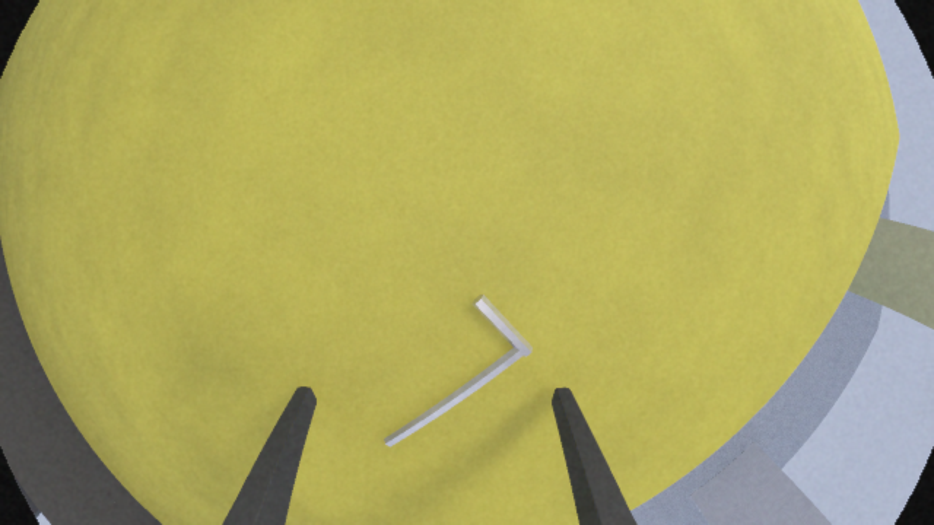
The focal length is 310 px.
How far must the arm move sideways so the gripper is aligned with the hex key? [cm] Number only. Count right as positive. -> +1.7
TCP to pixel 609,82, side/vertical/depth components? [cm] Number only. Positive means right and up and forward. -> (+6.1, +10.4, +3.1)
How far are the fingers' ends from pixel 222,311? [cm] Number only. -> 8.7
